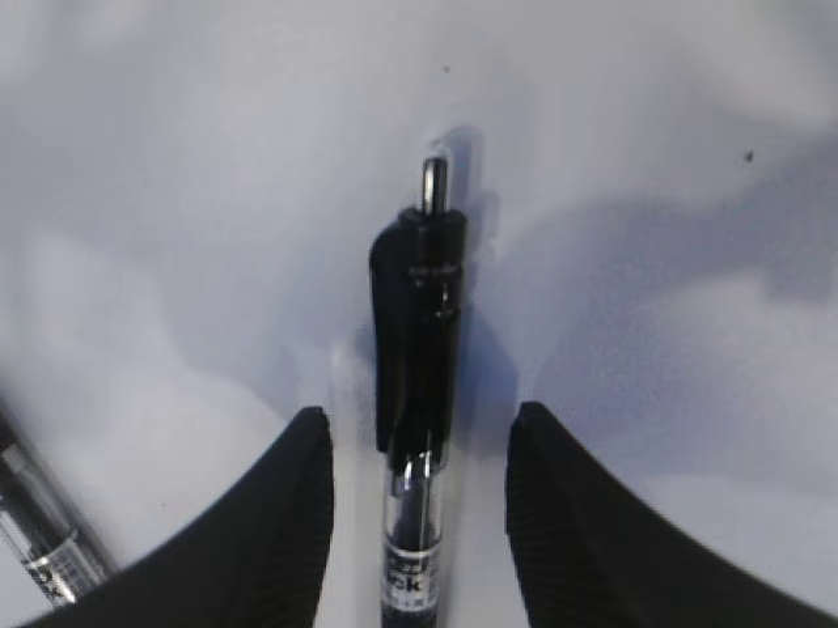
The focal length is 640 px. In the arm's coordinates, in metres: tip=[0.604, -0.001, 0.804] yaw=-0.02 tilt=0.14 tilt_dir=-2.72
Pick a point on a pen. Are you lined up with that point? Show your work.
Pen: at (417, 254)
Where the gripper would land: (415, 423)
Gap right in the picture ~ 0.000 m
Gap up in the picture ~ 0.036 m
Picture right, in the arm's axes = (cos(yaw), sin(yaw)) = (cos(-0.02), sin(-0.02)) = (1.000, -0.020)
Picture up, in the arm's axes = (-sin(yaw), cos(yaw)) = (0.020, 1.000)
Move = gap right * picture right + gap up * picture up = 0.000 * (1.000, -0.020) + 0.036 * (0.020, 1.000) = (0.001, 0.036) m
Goal = tip + move = (0.604, -0.001) + (0.001, 0.036) = (0.605, 0.035) m
Length of the move = sqrt(0.001**2 + 0.036**2) = 0.036 m
Lined up (within 0.02 m)? 0.036 >= 0.02, so no
